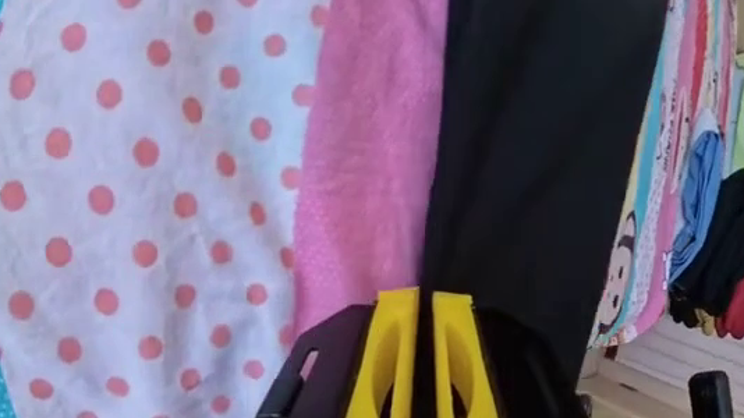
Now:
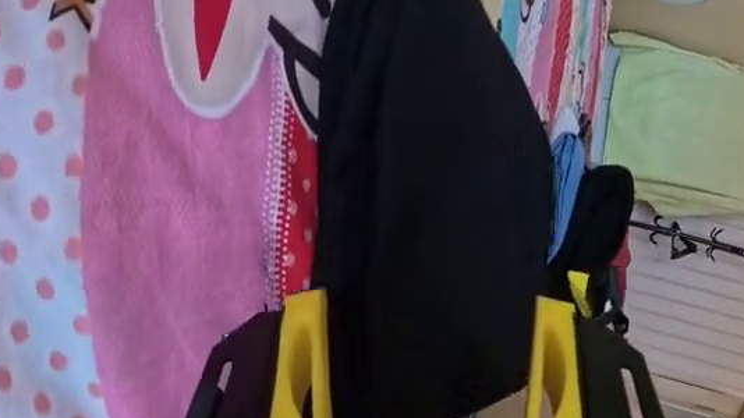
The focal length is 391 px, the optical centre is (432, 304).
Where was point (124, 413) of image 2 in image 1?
[312, 209]
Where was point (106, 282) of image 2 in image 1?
[336, 67]
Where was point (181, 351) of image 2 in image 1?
[384, 171]
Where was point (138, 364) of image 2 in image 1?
[341, 163]
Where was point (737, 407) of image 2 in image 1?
out of view
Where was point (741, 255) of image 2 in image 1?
out of view
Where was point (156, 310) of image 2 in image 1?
[373, 117]
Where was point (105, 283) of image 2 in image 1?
[335, 68]
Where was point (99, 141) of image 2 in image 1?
out of view
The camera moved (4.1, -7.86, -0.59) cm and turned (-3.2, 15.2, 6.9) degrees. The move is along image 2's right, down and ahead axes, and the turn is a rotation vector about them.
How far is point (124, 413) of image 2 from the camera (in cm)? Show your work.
Match in image 1: (312, 209)
Lens distortion: too large to triangulate
Estimated depth ≈ 12.6 cm
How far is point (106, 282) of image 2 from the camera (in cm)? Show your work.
Match in image 1: (336, 67)
Lens distortion: too large to triangulate
Estimated depth ≈ 11.2 cm
